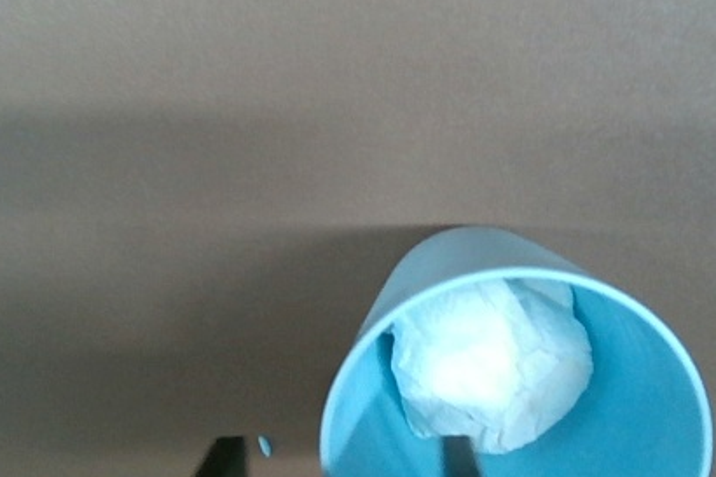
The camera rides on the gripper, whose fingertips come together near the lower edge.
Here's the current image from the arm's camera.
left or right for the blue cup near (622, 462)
Right

